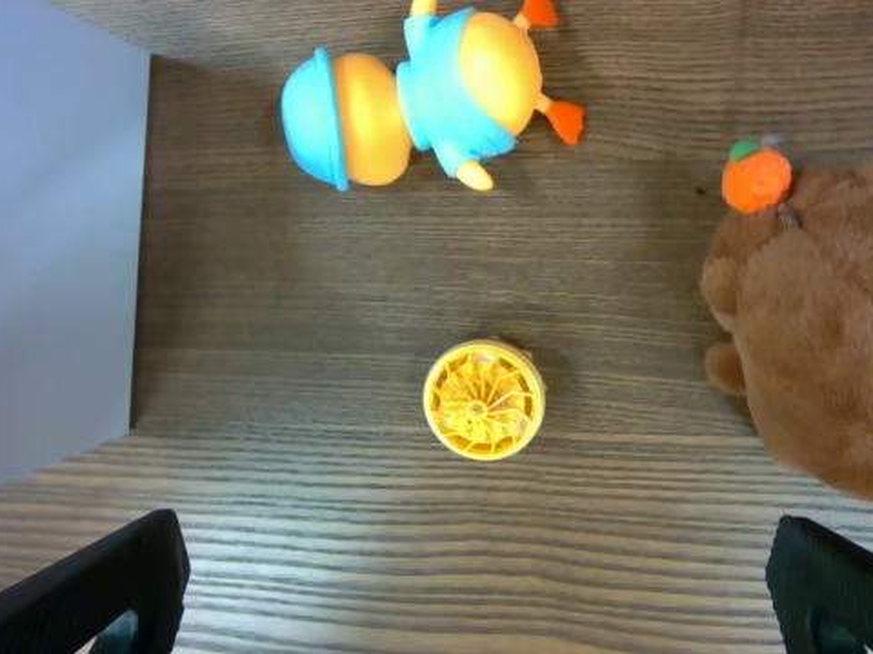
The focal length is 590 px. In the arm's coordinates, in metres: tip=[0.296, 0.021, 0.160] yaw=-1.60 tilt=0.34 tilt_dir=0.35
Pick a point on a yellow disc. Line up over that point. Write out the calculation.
Yellow disc: at (484, 384)
Going straight down, the gripper lands at: (530, 371)
Offset right in the image: about -0.019 m
Offset up in the image: about -0.007 m
Image right, in the arm's axes = (cos(yaw), sin(yaw)) = (cos(-1.60), sin(-1.60)) = (-0.029, -1.000)
Image up, in the arm's axes = (-sin(yaw), cos(yaw)) = (1.000, -0.029)
Move = offset right * image right + offset up * image up = -0.019 * (-0.029, -1.000) + (-0.007) * (1.000, -0.029) = (-0.006, 0.019) m
Goal = tip + move = (0.296, 0.021) + (-0.006, 0.019) = (0.290, 0.040) m
Length of the move = sqrt((-0.006)^2 + 0.019^2) = 0.01992 m
Lined up before the move (within 0.02 m)? 0.01992 < 0.02, so yes
